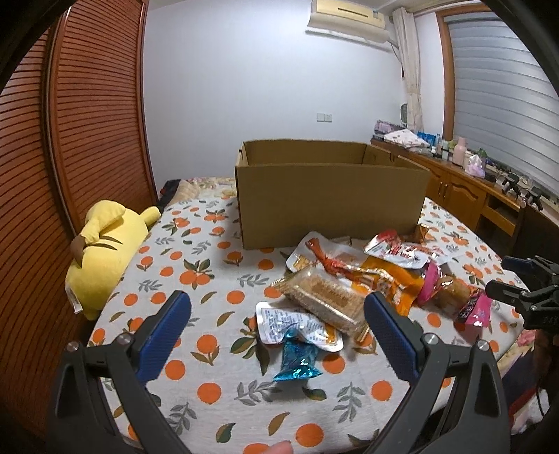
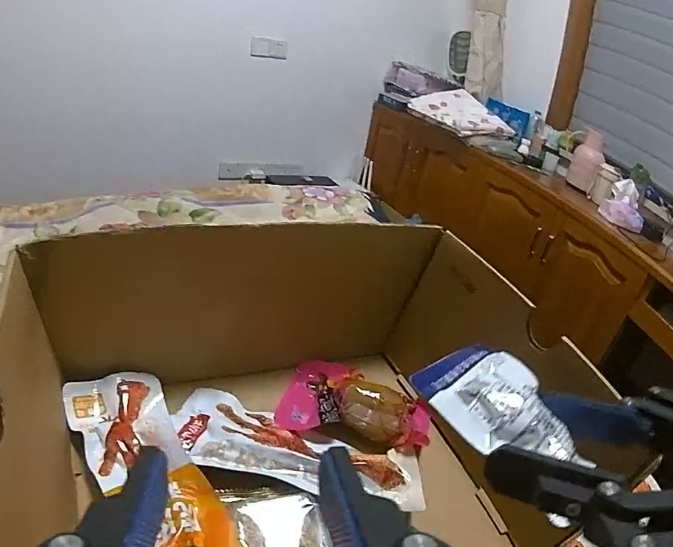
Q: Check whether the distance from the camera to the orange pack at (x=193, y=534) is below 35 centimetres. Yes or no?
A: Yes.
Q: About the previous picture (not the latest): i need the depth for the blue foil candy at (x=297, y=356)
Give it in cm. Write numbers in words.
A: Fifteen centimetres.
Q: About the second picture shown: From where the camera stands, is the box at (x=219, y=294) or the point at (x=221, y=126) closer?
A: The box at (x=219, y=294).
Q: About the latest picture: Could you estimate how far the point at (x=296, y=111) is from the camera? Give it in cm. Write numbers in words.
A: Two hundred ten centimetres.
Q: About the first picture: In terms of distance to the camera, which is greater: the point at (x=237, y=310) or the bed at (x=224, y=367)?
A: The point at (x=237, y=310).
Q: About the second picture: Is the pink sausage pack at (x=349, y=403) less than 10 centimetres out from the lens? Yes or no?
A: No.
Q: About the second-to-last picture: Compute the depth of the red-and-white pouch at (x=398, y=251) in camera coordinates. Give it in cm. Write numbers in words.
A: Twenty-six centimetres.
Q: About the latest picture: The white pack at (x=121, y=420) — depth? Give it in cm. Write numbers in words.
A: Twenty-five centimetres.
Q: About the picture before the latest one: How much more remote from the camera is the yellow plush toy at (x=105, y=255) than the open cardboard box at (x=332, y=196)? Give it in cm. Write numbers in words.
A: Nine centimetres.
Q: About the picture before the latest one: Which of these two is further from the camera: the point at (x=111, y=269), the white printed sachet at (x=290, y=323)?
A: The point at (x=111, y=269).
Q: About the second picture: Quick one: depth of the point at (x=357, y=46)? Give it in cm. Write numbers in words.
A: Two hundred four centimetres.
